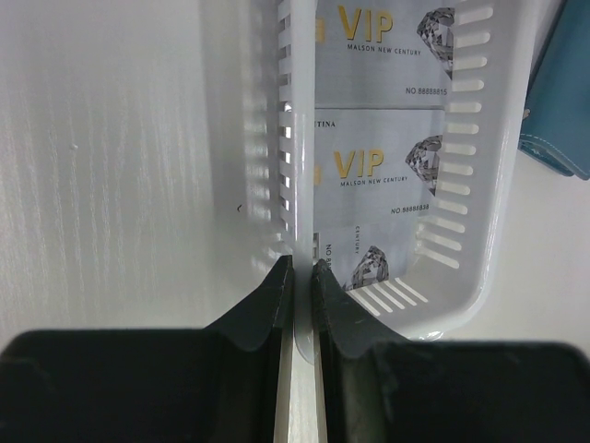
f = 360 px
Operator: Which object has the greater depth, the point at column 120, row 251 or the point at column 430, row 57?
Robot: The point at column 430, row 57
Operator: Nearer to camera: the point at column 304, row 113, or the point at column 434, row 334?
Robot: The point at column 304, row 113
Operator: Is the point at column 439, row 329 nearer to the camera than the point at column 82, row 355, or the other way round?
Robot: The point at column 82, row 355
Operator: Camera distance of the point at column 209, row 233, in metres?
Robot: 0.150 m
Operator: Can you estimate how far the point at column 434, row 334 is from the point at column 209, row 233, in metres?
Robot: 0.114 m
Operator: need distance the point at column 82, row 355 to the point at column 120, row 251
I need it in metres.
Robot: 0.115 m
